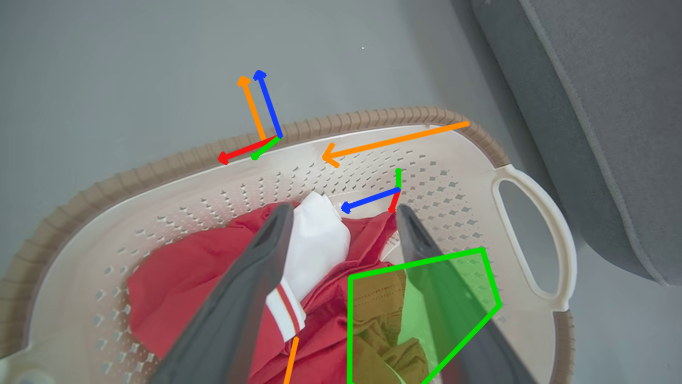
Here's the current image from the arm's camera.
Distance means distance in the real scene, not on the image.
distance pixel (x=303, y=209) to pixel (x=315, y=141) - 7.9 centimeters
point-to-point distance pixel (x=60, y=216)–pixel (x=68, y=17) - 27.0 centimeters
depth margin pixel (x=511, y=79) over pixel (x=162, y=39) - 10.4 centimeters
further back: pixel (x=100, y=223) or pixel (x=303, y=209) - pixel (x=303, y=209)
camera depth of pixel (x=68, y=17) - 22.9 centimeters
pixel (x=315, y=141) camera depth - 16.9 centimeters
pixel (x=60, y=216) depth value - 10.5 centimeters
